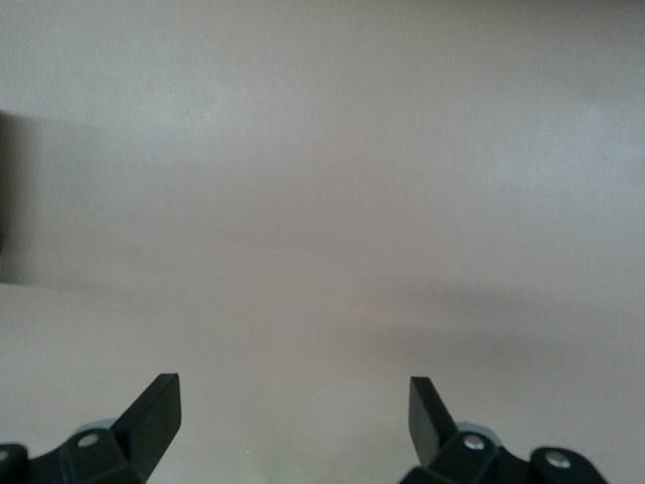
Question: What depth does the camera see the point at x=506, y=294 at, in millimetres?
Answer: It's 593 mm away.

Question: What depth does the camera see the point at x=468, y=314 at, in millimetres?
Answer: It's 598 mm away.

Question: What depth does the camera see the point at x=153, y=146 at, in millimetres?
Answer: It's 562 mm away.

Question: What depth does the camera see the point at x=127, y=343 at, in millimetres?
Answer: It's 610 mm away.

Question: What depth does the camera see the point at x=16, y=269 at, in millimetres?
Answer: It's 592 mm away.

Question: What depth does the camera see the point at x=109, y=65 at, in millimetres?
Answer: It's 544 mm away.

